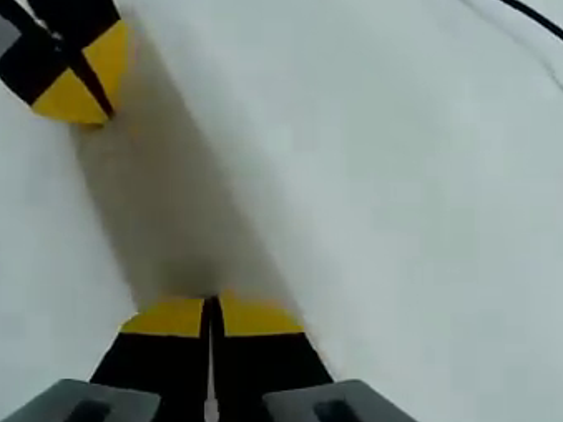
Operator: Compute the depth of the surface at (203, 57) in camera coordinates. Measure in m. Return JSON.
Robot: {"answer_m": 0.172}
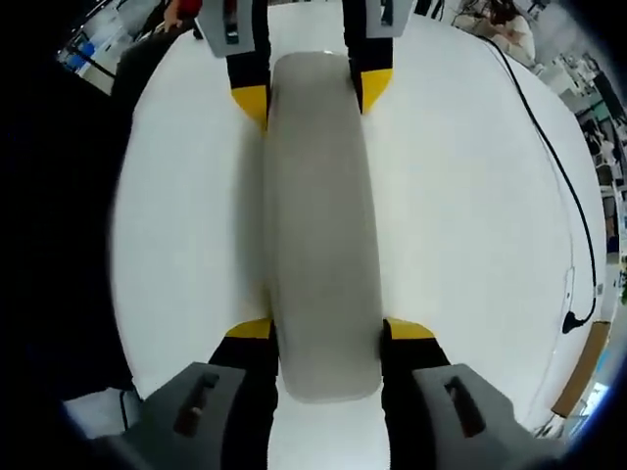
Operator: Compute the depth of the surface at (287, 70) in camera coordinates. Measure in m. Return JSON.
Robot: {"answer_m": 0.109}
